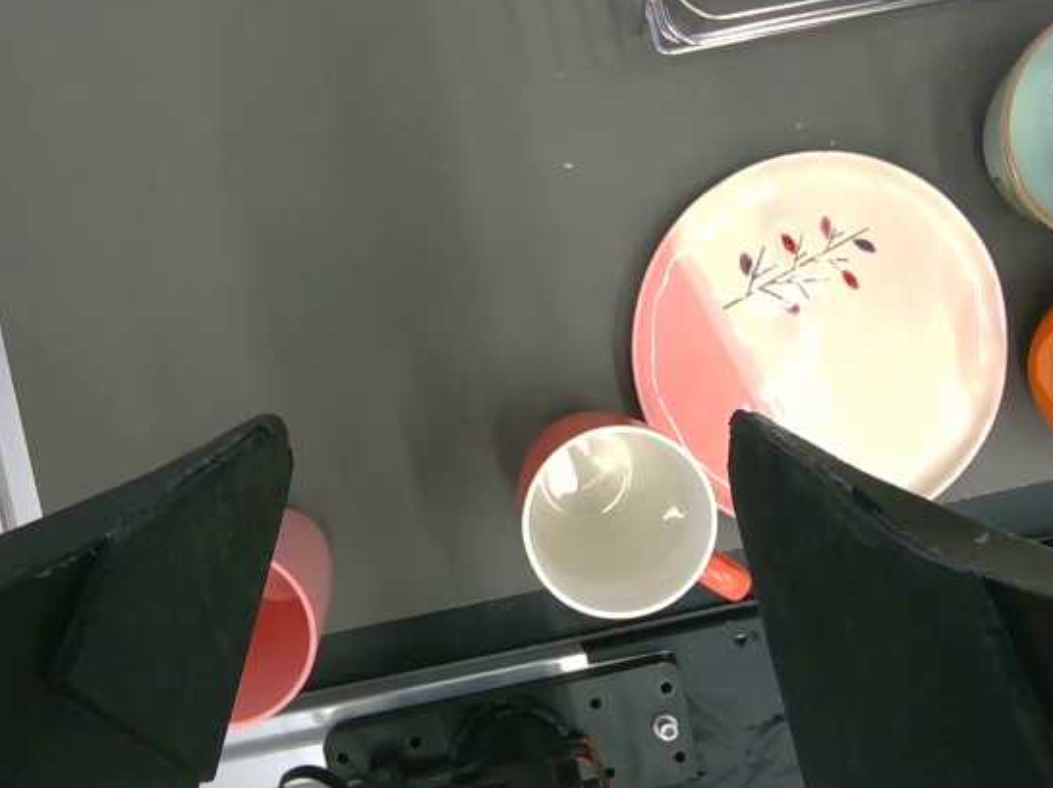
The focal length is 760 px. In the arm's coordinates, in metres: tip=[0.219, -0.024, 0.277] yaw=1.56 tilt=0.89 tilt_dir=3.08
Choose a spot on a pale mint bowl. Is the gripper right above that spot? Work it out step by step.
Pale mint bowl: pixel (1046, 128)
Going straight down, the gripper lands at: (486, 376)
Gap right in the image ≈ 0.296 m
Gap up in the image ≈ 0.130 m
Image right, in the arm's axes = (cos(yaw), sin(yaw)) = (cos(1.56), sin(1.56)) = (0.011, 1.000)
Image up, in the arm's axes = (-sin(yaw), cos(yaw)) = (-1.000, 0.011)
Move = gap right × image right + gap up × image up = 0.296 × (0.011, 1.000) + 0.130 × (-1.000, 0.011) = (-0.127, 0.297) m
Goal = tip + move = (0.219, -0.024) + (-0.127, 0.297) = (0.092, 0.273) m
Distance to move = √((-0.127)² + 0.297²) = 0.323 m
Lined up (within 0.02 m)? 0.323 ≥ 0.02, so no
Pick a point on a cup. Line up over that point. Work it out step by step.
Cup: pixel (286, 632)
Going straight down, the gripper lands at: (486, 376)
Gap right in the image ≈ -0.098 m
Gap up in the image ≈ -0.120 m
Image right, in the arm's axes = (cos(yaw), sin(yaw)) = (cos(1.56), sin(1.56)) = (0.011, 1.000)
Image up, in the arm's axes = (-sin(yaw), cos(yaw)) = (-1.000, 0.011)
Move = gap right × image right + gap up × image up = -0.098 × (0.011, 1.000) + (-0.120) × (-1.000, 0.011) = (0.119, -0.099) m
Goal = tip + move = (0.219, -0.024) + (0.119, -0.099) = (0.338, -0.123) m
Distance to move = √(0.119² + (-0.099)²) = 0.155 m
Already lined up (within 0.02 m)? 0.155 ≥ 0.02, so no
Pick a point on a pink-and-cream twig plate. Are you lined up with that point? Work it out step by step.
Pink-and-cream twig plate: pixel (824, 294)
Going straight down, the gripper lands at: (486, 376)
Gap right in the image ≈ 0.184 m
Gap up in the image ≈ 0.044 m
Image right, in the arm's axes = (cos(yaw), sin(yaw)) = (cos(1.56), sin(1.56)) = (0.011, 1.000)
Image up, in the arm's axes = (-sin(yaw), cos(yaw)) = (-1.000, 0.011)
Move = gap right × image right + gap up × image up = 0.184 × (0.011, 1.000) + 0.044 × (-1.000, 0.011) = (-0.042, 0.184) m
Goal = tip + move = (0.219, -0.024) + (-0.042, 0.184) = (0.177, 0.160) m
Distance to move = √((-0.042)² + 0.184²) = 0.189 m
Lined up (within 0.02 m)? 0.189 ≥ 0.02, so no
